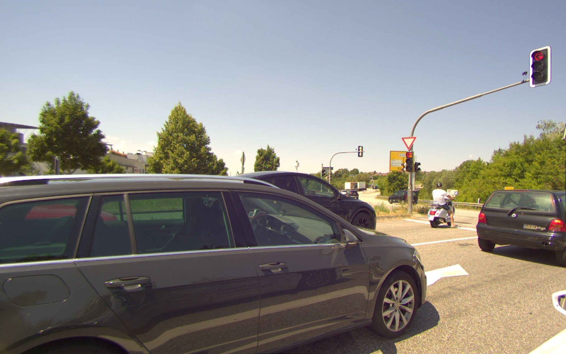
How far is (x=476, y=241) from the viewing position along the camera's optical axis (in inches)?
262

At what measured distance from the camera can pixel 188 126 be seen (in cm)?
2640

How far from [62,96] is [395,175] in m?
57.1

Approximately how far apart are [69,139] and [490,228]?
27.4 meters

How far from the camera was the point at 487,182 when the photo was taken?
43.8m

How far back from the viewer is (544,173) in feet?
108

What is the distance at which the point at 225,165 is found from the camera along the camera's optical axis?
1812 inches

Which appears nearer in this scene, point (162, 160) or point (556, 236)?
point (556, 236)

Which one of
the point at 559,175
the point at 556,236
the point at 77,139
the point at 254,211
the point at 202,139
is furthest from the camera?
the point at 559,175

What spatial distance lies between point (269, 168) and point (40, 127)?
30.3m

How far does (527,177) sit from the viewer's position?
37.0 m

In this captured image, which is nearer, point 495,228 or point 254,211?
point 254,211

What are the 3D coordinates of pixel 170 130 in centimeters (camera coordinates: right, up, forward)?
(-1044, 424, 2636)

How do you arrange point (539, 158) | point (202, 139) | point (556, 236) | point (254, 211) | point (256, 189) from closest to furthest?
point (256, 189), point (254, 211), point (556, 236), point (202, 139), point (539, 158)

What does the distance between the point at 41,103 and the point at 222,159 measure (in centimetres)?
2592

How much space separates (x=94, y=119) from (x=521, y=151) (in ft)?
173

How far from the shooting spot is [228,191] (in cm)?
218

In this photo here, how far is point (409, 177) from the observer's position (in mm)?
52312

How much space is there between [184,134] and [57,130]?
30.0 ft

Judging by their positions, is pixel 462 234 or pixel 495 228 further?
pixel 462 234

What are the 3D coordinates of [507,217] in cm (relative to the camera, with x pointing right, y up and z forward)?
(468, -77, 611)

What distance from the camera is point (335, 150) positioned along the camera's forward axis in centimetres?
3712

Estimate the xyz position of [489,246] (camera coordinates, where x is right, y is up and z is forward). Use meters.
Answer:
(4.81, -1.51, 6.84)
